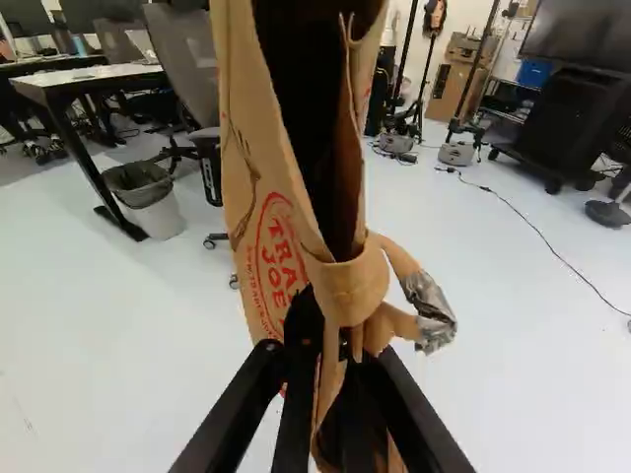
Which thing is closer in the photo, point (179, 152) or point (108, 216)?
point (108, 216)

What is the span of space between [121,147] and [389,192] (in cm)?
305.6

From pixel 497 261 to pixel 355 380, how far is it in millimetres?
1675

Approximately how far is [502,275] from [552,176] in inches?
59.28

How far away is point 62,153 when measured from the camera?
8.102 feet

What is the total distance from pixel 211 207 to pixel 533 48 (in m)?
3.19

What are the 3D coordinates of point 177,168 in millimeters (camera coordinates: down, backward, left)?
(-783, -2317, 1450)

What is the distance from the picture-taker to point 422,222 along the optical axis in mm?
1717

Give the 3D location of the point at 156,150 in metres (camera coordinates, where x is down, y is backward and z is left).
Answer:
(-1.096, -2.608, 1.882)

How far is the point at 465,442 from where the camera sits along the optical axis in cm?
77.2

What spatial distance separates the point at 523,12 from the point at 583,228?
278.3 centimetres

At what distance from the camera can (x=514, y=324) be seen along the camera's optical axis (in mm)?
1102

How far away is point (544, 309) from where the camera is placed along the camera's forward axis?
1166mm

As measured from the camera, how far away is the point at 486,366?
3.147 ft

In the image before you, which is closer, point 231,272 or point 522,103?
point 231,272

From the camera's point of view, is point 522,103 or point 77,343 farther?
point 522,103

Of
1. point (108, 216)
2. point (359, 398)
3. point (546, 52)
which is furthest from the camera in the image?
point (546, 52)

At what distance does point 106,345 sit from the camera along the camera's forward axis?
0.99 m

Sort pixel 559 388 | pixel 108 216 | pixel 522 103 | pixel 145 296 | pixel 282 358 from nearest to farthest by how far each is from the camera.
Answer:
pixel 282 358, pixel 559 388, pixel 145 296, pixel 108 216, pixel 522 103

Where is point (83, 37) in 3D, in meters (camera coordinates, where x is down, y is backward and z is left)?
(-1.967, -2.044, 2.251)

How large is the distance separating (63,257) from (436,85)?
4.67 m

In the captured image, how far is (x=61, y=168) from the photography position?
228.8 cm

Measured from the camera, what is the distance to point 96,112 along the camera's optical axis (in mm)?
2660
